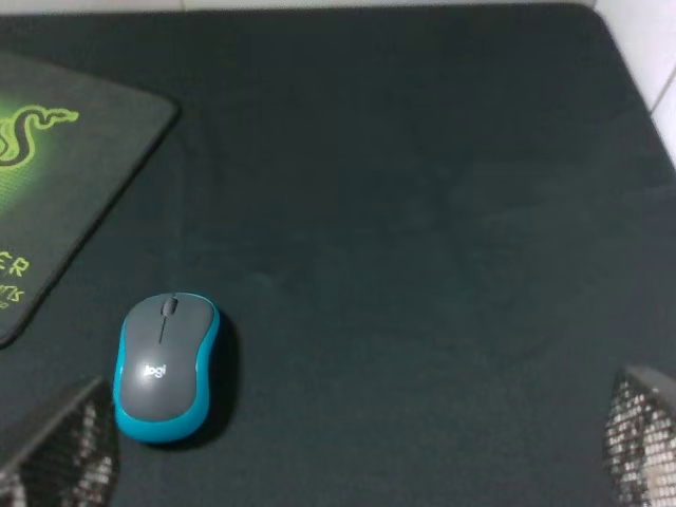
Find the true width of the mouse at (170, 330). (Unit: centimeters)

About 5.4 cm, judging by the image.

